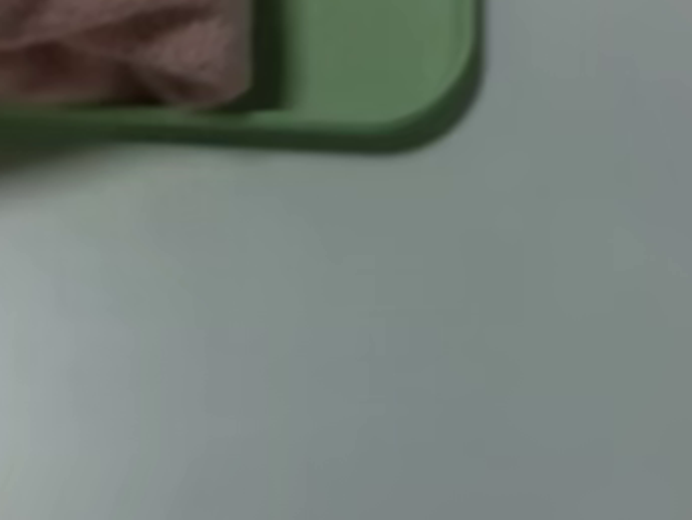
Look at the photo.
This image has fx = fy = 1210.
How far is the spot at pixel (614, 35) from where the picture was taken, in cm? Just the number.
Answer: 39
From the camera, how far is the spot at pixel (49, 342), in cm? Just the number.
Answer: 35
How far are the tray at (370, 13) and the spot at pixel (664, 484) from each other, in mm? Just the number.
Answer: 169
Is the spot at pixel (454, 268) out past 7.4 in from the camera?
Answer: Yes.
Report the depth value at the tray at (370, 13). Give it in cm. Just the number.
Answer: 39
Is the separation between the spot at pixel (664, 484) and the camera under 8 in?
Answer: No.
